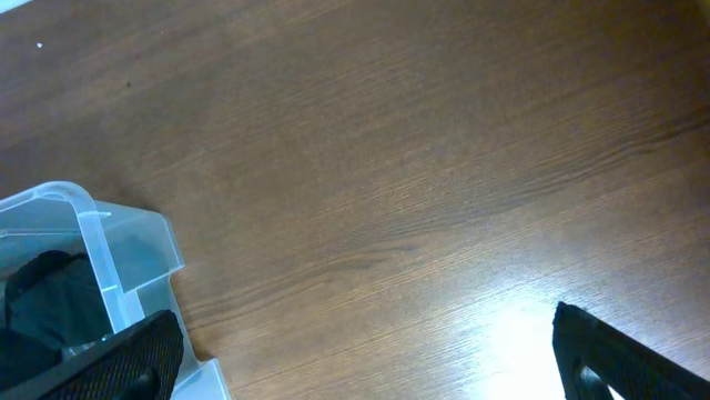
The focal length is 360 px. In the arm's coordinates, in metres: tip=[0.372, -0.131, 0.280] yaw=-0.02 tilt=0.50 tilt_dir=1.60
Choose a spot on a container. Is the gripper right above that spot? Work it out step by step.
Container: at (52, 217)
Spot straight below the gripper: (359, 250)
Gap right in the image: about -0.249 m
Gap up in the image: about 0.032 m
Image right, in the arm's axes = (cos(yaw), sin(yaw)) = (cos(-0.02), sin(-0.02)) = (1.000, -0.020)
Image up, in the arm's axes = (-sin(yaw), cos(yaw)) = (0.020, 1.000)
Move = gap right * image right + gap up * image up = -0.249 * (1.000, -0.020) + 0.032 * (0.020, 1.000) = (-0.248, 0.037) m
Target = tip + move = (0.372, -0.131) + (-0.248, 0.037) = (0.124, -0.094) m
Length of the move = sqrt((-0.248)^2 + 0.037^2) = 0.251 m
Lined up (within 0.02 m)? 0.251 >= 0.02, so no
